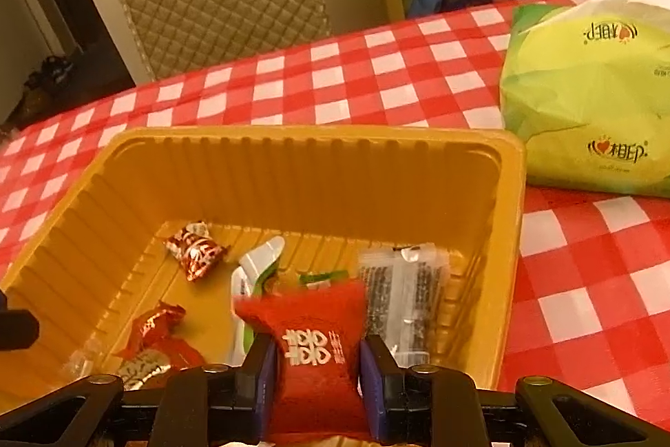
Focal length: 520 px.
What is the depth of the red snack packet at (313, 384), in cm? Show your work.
Actual size ≈ 3.9 cm
Edge pixels: (298, 290), (322, 437)
Size in pixels = √((322 - 298)² + (437 - 290)²) = 149 px
Depth = focal length · actual size / size in pixels = 520 · 3.9 / 149 = 13.6 cm
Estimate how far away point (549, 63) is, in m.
0.251
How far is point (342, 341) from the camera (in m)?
0.128
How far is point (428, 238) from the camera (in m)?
0.285
